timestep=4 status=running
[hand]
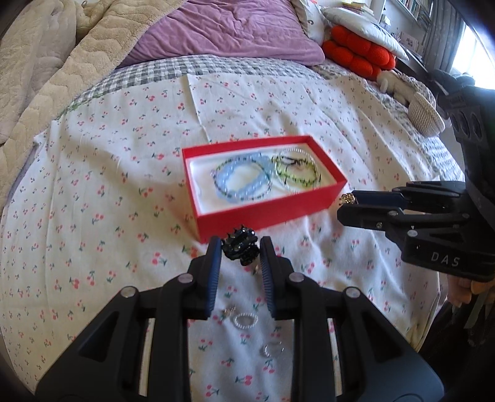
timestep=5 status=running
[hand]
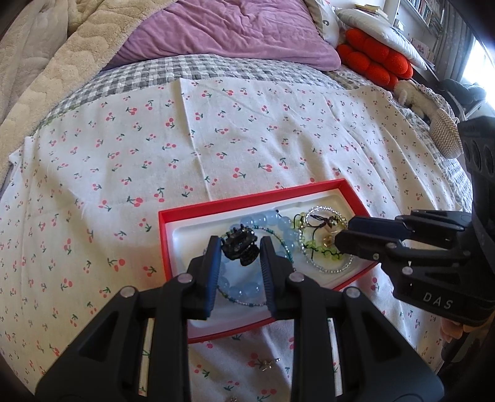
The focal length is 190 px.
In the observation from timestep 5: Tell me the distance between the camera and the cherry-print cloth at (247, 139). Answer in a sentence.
The cherry-print cloth at (247, 139) is at a depth of 24.9cm.
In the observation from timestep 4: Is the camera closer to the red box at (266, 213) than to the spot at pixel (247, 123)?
yes
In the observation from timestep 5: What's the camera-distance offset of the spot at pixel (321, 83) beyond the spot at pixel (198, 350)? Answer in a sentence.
The extra depth of the spot at pixel (321, 83) over the spot at pixel (198, 350) is 26.9cm.
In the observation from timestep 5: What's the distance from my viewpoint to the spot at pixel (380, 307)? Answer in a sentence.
From where the picture was taken, the spot at pixel (380, 307) is about 13.8cm away.
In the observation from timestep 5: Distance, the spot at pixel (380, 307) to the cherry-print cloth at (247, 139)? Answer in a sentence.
From the spot at pixel (380, 307) to the cherry-print cloth at (247, 139) it is 26.9cm.
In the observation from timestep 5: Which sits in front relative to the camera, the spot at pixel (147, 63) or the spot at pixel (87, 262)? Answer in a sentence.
Of the spot at pixel (147, 63) and the spot at pixel (87, 262), the lower depth value goes to the spot at pixel (87, 262).
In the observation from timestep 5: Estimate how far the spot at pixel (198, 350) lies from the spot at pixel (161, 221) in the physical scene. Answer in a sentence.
The actual distance between the spot at pixel (161, 221) and the spot at pixel (198, 350) is close to 11.0cm.
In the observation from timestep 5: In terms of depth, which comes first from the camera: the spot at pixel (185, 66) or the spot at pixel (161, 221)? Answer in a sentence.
From the camera's viewpoint, the closer of the spot at pixel (185, 66) and the spot at pixel (161, 221) is the spot at pixel (161, 221).
